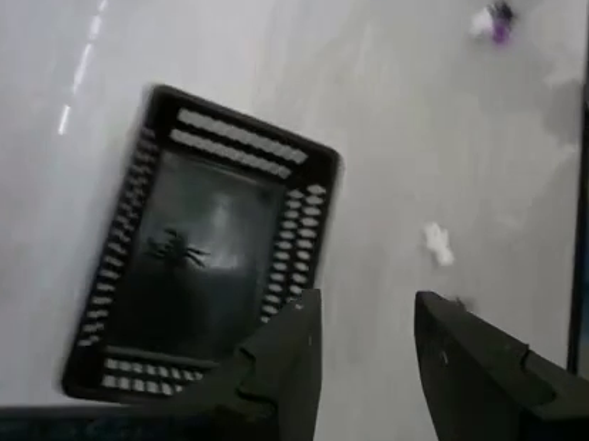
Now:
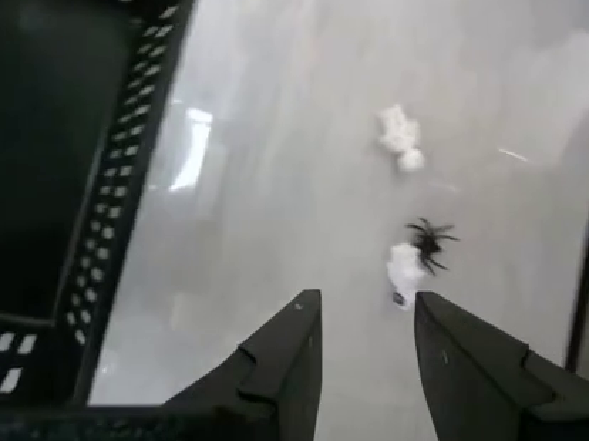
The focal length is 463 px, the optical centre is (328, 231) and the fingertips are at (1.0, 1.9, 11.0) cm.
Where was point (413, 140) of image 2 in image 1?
[445, 242]
